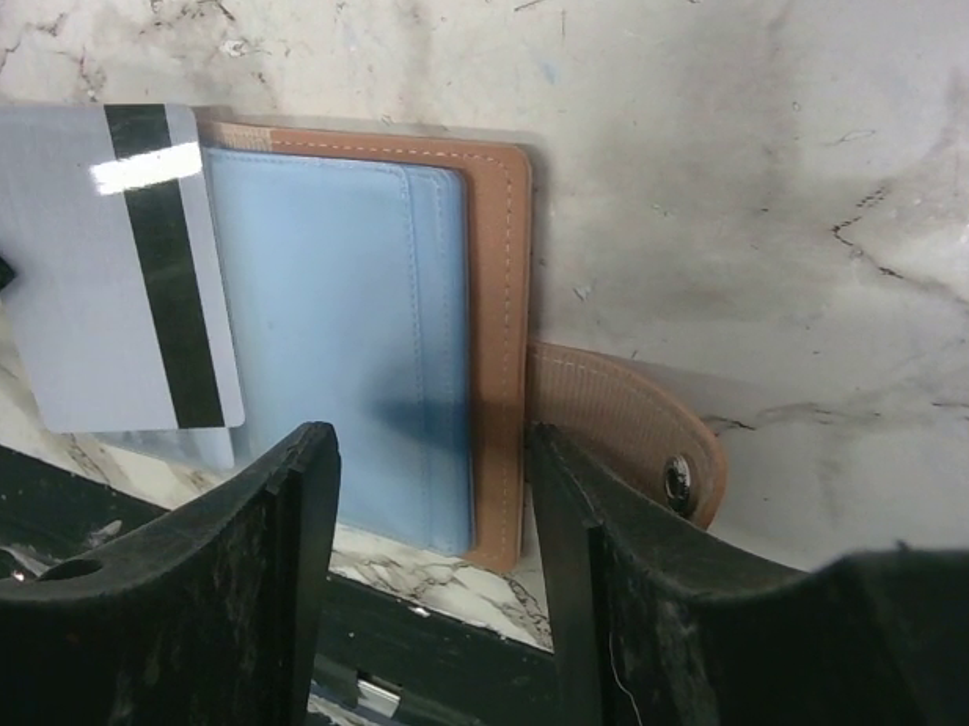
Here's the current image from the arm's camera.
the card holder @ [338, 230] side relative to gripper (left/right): left
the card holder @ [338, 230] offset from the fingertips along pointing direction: 0.03 m
